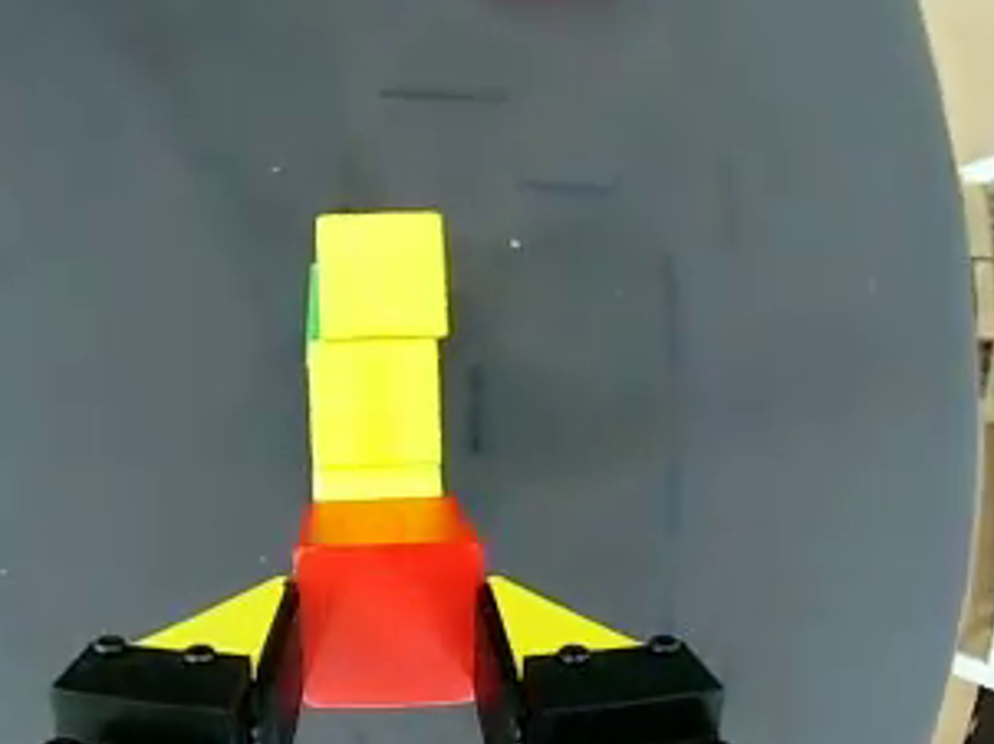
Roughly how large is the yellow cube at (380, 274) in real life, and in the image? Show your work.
Real size ≈ 3.1 cm
Endpoints: (317, 274), (445, 274)
Size in pixels = 445 - 317 = 128 px
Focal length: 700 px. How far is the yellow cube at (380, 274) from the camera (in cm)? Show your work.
Depth = focal length * real size / size in pixels = 700 * 3.1 / 128 = 17.0 cm
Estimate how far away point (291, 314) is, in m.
0.251
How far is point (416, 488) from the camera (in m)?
0.165
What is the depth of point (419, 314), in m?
0.167
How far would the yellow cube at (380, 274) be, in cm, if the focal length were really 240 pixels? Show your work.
Depth = focal length * real size / size in pixels = 240 * 3.1 / 128 = 5.8 cm
